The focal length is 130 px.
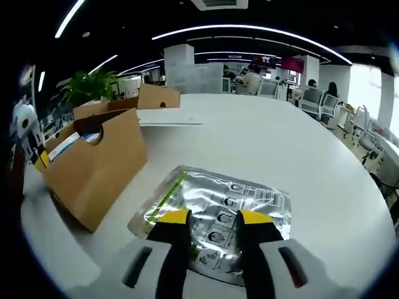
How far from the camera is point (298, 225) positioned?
10.1 centimetres

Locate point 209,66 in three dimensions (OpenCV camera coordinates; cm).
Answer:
(0.9, -65.2, 86.1)

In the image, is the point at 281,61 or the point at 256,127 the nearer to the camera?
the point at 256,127

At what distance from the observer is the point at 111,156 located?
0.12 m

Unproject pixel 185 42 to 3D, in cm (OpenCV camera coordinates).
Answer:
(-82.0, -396.8, 350.8)

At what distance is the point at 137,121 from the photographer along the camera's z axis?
0.17m

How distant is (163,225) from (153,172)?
0.381 feet

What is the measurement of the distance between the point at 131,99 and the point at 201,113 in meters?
0.24

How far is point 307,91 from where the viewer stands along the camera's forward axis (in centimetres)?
169.7

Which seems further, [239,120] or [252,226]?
[239,120]

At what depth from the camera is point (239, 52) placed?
3.89 m

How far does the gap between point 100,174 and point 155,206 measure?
0.245 feet

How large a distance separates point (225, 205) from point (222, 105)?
0.48 m

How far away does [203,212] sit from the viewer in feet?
0.42

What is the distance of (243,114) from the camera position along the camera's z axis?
421 mm

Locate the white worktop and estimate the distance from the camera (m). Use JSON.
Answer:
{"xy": [262, 146], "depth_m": 0.242}

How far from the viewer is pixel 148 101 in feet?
0.60

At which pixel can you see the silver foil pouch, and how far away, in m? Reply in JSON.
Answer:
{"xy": [215, 215], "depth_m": 0.124}

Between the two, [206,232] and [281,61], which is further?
[281,61]
